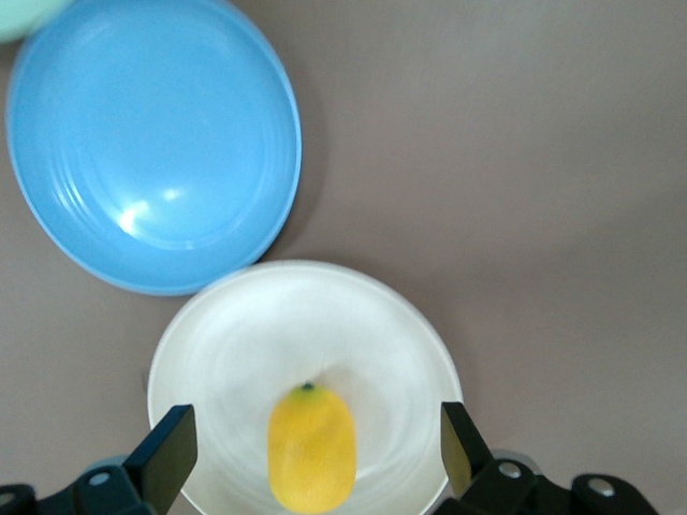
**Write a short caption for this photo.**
Gripper over a lemon on a plate

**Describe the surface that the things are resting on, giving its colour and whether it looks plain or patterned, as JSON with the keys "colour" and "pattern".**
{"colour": "greyish brown", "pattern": "plain"}

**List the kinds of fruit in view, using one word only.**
Lemon

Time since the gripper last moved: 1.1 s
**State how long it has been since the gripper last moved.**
1.1 s

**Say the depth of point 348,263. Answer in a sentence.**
I'd estimate 298 millimetres.

